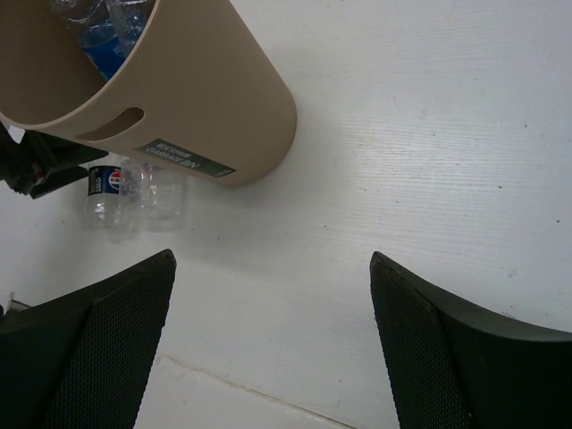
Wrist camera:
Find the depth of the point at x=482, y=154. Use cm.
Roughly 34.4 centimetres
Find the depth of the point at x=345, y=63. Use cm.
Roughly 41.7 centimetres
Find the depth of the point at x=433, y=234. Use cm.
Roughly 35.2 centimetres
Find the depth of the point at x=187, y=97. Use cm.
Roughly 25.6 centimetres
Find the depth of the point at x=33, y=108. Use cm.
Roughly 27.4 centimetres
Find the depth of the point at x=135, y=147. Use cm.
Roughly 28.2 centimetres
